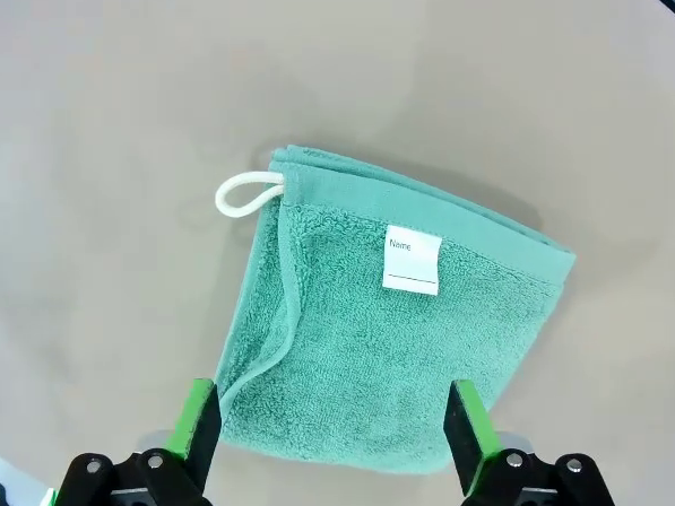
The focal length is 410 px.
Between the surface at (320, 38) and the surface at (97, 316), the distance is 223 mm.
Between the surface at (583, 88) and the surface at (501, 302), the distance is 134 mm.
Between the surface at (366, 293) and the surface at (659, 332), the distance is 238 mm.
